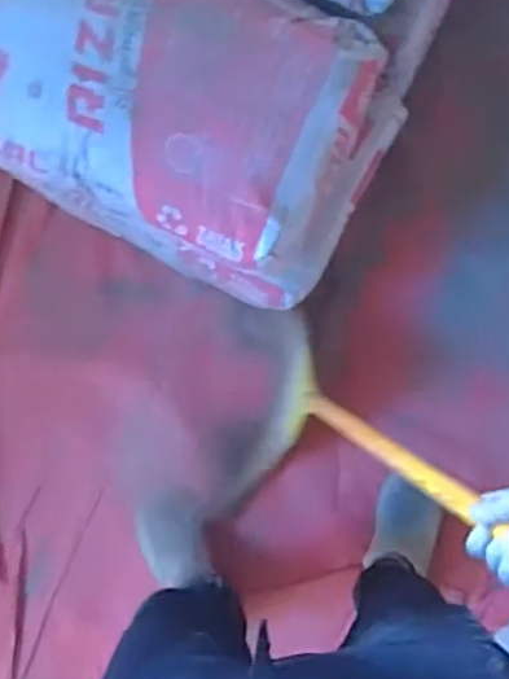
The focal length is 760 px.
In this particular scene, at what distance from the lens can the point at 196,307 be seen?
1.414 meters

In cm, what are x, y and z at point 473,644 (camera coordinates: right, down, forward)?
(19.4, 26.8, 66.4)

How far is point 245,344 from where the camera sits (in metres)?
1.377

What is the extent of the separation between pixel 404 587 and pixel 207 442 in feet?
1.436

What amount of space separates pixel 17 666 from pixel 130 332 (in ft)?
2.149

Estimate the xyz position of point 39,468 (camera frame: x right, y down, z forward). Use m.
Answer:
(-0.401, 0.242, 1.492)

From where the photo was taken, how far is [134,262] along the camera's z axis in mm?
1445

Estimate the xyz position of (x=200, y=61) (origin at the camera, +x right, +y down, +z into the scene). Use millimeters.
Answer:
(-70, -374, 1030)

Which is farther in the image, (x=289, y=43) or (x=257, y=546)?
(x=257, y=546)

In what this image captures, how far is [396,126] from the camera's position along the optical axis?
118.7 cm

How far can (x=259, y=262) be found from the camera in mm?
1036

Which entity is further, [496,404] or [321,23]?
[496,404]

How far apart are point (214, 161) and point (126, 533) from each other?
2.470ft

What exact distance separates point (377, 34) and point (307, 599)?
936 millimetres

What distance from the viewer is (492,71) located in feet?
4.375

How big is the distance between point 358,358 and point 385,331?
0.236ft

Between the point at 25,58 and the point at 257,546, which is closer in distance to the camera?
the point at 25,58

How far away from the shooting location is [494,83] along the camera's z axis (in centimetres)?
133.7

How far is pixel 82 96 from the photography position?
1032mm

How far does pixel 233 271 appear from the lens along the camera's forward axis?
1220mm

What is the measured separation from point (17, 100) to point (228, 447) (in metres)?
0.673
